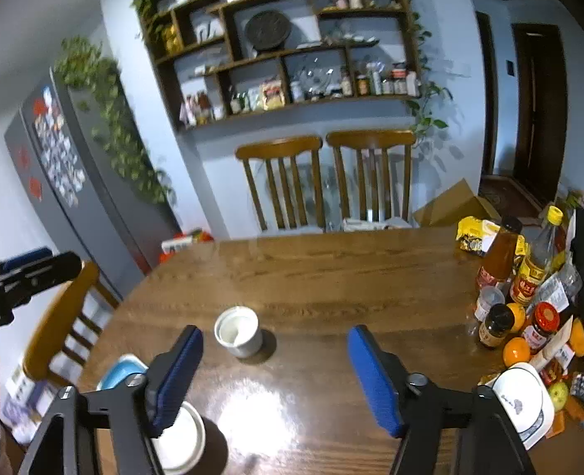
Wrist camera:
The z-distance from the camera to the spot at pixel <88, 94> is 834mm.
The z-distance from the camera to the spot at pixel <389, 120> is 1204mm.
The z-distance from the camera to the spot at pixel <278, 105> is 1115mm.
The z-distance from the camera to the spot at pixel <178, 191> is 1446mm.
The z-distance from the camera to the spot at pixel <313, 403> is 348mm.
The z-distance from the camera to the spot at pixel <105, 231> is 1125mm.
